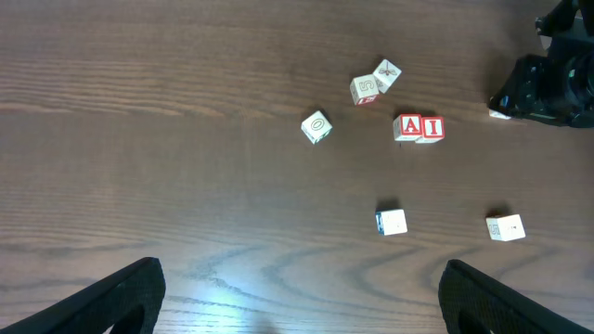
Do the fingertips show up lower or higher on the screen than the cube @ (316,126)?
Lower
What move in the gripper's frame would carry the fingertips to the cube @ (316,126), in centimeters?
Right: 2 cm, down: 6 cm, forward: 32 cm
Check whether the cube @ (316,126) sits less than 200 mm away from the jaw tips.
No
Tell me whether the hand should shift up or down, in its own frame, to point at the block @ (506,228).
Down
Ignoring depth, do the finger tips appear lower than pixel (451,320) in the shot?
No
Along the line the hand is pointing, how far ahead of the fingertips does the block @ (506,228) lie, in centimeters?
25 cm
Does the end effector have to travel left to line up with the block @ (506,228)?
No
